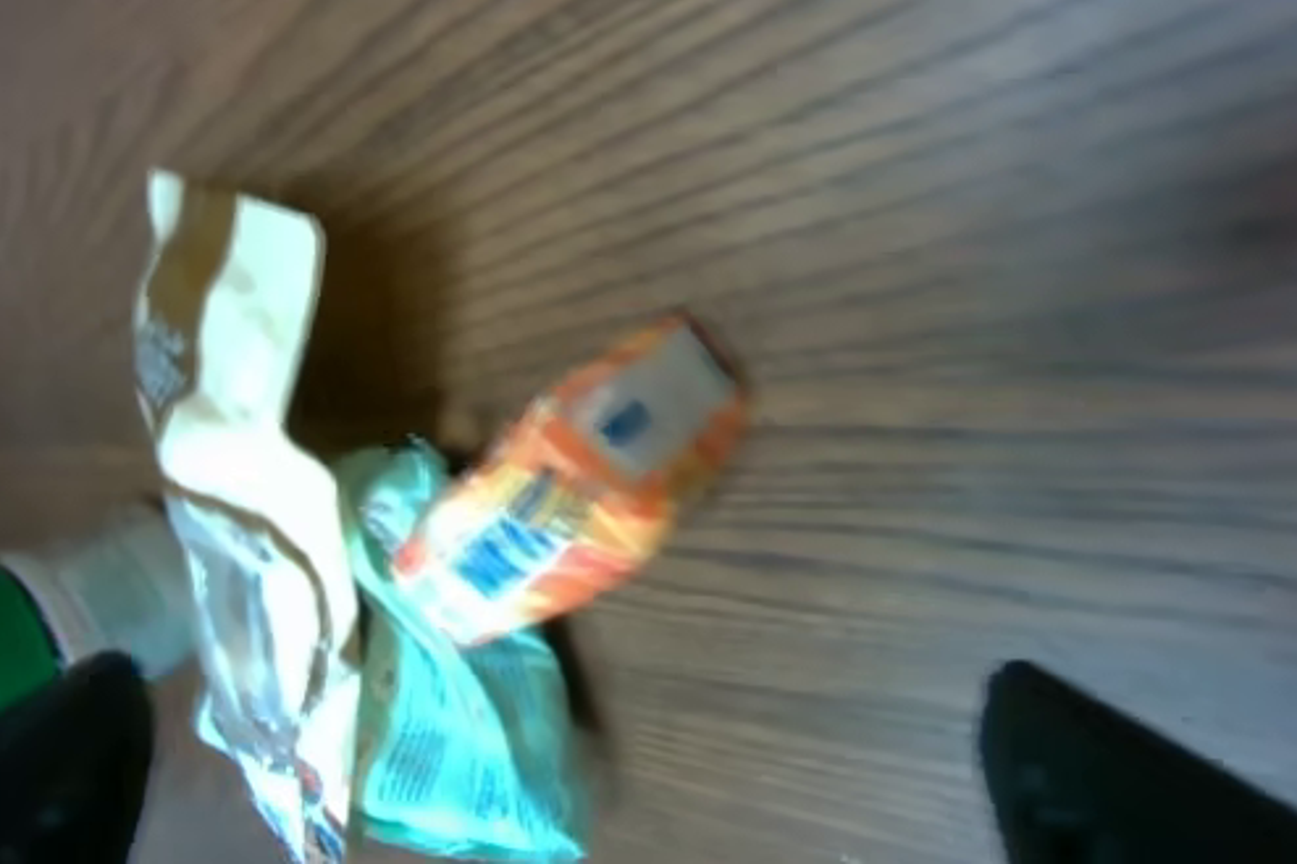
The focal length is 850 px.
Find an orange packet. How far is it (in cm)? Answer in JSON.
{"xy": [550, 521], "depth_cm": 15.5}
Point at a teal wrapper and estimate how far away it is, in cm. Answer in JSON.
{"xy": [468, 776], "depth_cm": 21.8}
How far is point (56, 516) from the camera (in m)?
0.413
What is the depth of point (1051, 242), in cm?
14.4
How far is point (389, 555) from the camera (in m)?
0.215
